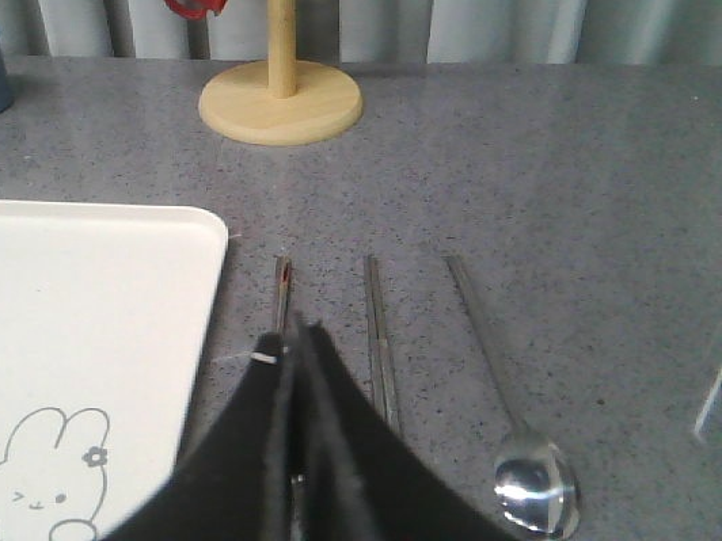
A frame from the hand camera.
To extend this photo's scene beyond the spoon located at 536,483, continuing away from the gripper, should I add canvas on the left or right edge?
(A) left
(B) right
B
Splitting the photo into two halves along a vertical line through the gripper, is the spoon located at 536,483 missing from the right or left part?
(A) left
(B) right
A
